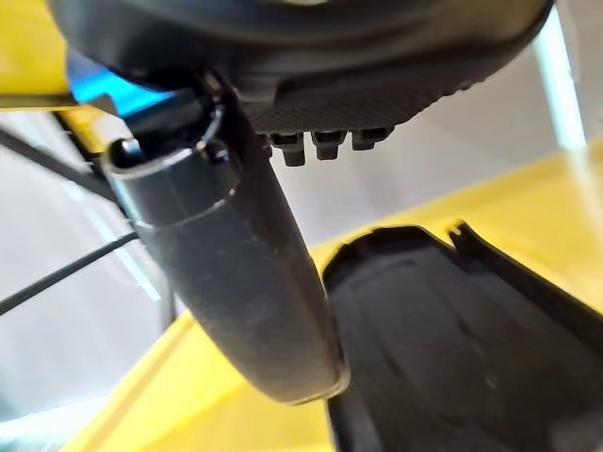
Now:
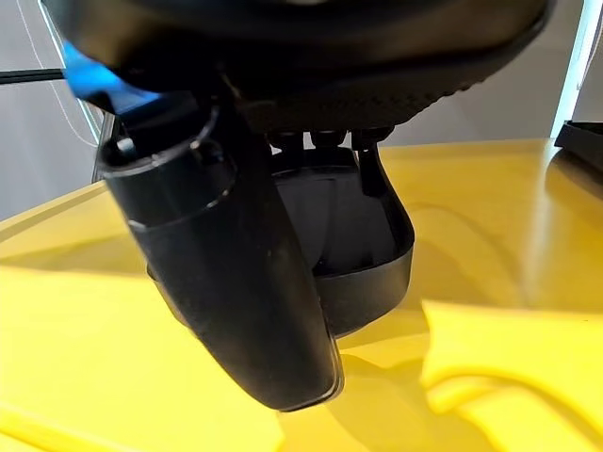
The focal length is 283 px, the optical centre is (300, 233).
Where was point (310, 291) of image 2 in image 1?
on the gripper
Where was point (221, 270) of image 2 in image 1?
on the gripper
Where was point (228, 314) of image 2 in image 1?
on the gripper
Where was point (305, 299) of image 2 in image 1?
on the gripper
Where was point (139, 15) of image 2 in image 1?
on the gripper
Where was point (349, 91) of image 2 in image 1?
on the gripper
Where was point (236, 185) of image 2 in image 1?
on the gripper
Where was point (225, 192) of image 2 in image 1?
on the gripper
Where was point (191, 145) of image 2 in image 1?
on the gripper
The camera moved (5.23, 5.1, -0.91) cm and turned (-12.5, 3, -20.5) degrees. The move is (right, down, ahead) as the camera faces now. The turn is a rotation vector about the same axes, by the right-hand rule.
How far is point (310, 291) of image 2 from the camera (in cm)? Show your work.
In image 1: it moves with the camera, so can't triangulate
Depth: about 7.4 cm
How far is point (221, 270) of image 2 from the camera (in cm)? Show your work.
In image 1: it moves with the camera, so can't triangulate
Depth: about 5.9 cm
